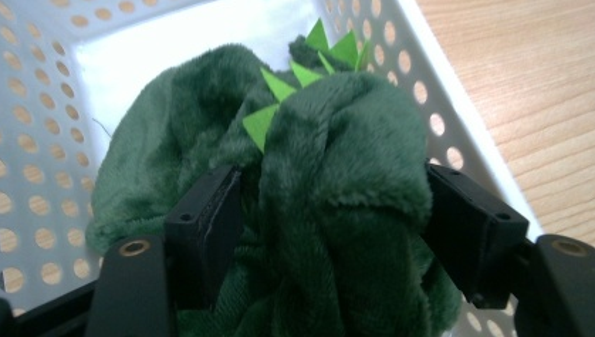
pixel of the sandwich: Sandwich not visible.
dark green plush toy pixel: (338, 211)
